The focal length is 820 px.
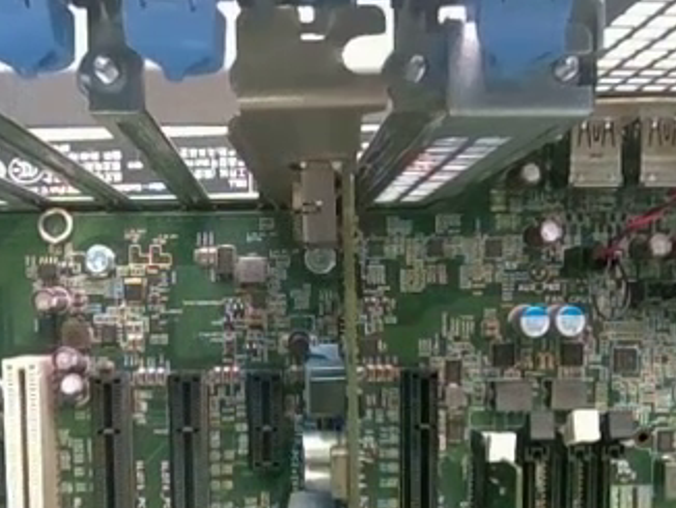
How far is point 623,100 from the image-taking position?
195mm

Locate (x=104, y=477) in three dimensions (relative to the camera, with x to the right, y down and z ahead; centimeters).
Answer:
(-6.3, 6.0, 21.1)

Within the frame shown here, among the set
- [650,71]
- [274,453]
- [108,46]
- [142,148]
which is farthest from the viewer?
[274,453]

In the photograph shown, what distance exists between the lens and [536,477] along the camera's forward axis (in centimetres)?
21.8

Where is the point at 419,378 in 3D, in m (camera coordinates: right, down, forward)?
(0.022, 0.033, 0.217)

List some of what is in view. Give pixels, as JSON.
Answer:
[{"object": "gpu", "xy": [339, 473]}]

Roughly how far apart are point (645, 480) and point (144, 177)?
155 millimetres

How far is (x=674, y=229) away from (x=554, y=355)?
47mm

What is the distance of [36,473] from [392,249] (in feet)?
0.362

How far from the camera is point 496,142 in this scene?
131mm

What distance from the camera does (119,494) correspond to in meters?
0.212

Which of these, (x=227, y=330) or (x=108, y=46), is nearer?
(x=108, y=46)

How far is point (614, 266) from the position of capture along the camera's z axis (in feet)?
0.732

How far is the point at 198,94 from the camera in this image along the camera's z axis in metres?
0.115

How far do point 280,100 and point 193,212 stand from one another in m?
0.112

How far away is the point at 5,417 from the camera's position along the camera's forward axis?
201mm

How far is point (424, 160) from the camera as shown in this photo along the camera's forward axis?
0.480 ft

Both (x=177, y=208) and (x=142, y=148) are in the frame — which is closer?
(x=142, y=148)
